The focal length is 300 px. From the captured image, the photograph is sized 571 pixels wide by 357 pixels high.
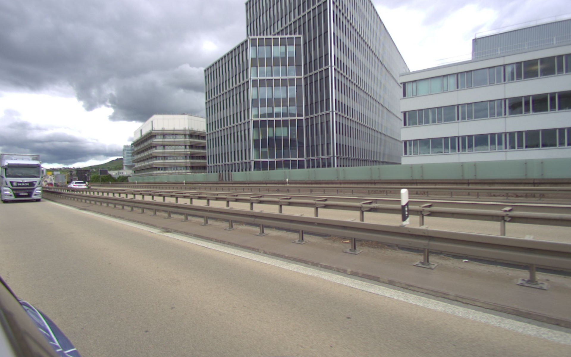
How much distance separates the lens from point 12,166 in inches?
955

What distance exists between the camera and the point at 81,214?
49.4 feet

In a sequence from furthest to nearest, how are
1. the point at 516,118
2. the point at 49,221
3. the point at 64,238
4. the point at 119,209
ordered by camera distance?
the point at 516,118 → the point at 119,209 → the point at 49,221 → the point at 64,238

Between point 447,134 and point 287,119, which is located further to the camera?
point 287,119

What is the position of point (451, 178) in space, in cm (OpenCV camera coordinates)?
(1053, 5, 1836)

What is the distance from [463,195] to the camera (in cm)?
1790

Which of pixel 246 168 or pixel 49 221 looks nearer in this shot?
pixel 49 221

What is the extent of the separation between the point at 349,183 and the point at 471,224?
50.4ft

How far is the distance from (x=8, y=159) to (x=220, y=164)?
49693 millimetres

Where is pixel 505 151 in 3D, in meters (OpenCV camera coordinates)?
(24.79, -2.81, 32.76)

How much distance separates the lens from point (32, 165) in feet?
82.8

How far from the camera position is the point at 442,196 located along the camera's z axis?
18847 mm

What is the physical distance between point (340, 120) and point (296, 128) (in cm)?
919

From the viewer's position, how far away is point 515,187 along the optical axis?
1615cm

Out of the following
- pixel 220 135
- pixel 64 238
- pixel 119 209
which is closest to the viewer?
pixel 64 238

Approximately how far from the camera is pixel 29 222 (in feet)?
39.0

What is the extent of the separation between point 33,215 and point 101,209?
2909mm

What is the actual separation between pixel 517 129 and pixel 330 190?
80.1 ft

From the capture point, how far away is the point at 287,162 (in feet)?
207

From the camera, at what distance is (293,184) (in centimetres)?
2759

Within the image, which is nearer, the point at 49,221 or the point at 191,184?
the point at 49,221

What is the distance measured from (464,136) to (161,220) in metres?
35.9

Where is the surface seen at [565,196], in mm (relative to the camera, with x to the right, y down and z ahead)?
(14180, 919, 14807)
